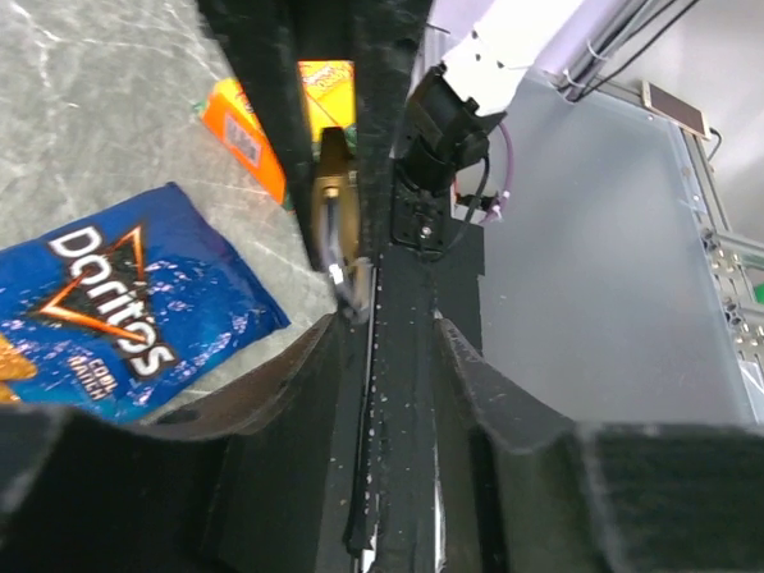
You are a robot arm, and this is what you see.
Measured left/right from the fingertips, the glossy blue chip bag at pixel [129, 301] sits 8.3 in to the left.
The glossy blue chip bag at pixel [129, 301] lies ahead of the gripper tips, along the gripper axis, by 5.5 in.
